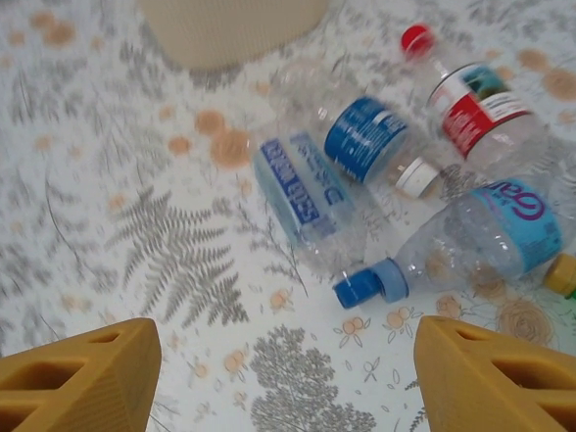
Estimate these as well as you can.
To nudge the bottle seen at (490, 125) with the gripper, which way should the gripper head, right or left, from the camera's view?
right
In the camera view, which side of the bottle seen at (490, 125), right or left, faces away from the gripper?
right
